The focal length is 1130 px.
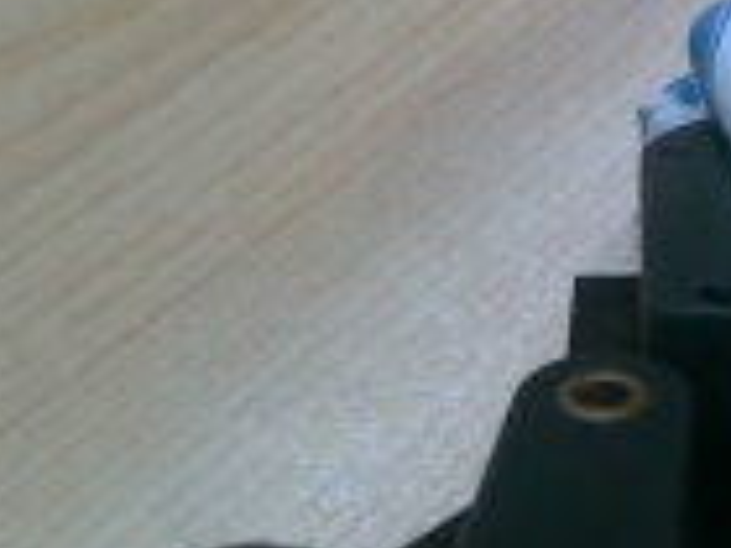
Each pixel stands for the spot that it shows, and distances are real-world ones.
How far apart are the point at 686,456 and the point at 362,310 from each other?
2.77 inches

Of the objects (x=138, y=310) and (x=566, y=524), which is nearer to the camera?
(x=566, y=524)

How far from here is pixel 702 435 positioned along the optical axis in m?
0.075

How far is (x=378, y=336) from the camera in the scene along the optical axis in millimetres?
131

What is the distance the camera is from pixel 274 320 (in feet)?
0.440

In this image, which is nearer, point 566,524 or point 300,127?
point 566,524

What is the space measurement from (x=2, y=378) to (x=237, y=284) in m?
0.027

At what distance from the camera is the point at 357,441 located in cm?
13.0

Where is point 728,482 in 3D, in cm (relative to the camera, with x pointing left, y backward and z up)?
(-2.5, -7.6, -1.4)

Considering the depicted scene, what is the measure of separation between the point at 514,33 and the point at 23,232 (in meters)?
0.061

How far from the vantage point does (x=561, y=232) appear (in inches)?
5.07

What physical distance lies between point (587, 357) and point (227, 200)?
0.071 metres

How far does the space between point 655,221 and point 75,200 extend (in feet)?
0.264

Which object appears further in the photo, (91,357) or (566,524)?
(91,357)

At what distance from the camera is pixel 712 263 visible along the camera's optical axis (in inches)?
2.99

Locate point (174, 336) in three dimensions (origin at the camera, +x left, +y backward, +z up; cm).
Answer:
(2.0, -13.6, -0.7)

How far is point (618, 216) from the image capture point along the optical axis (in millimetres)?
128

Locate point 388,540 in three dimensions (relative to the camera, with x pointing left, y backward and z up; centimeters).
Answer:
(-0.3, -12.7, -2.8)

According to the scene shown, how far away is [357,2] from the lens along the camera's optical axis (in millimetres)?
139

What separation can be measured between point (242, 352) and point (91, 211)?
0.98 inches

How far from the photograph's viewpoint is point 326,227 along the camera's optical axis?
0.135 metres
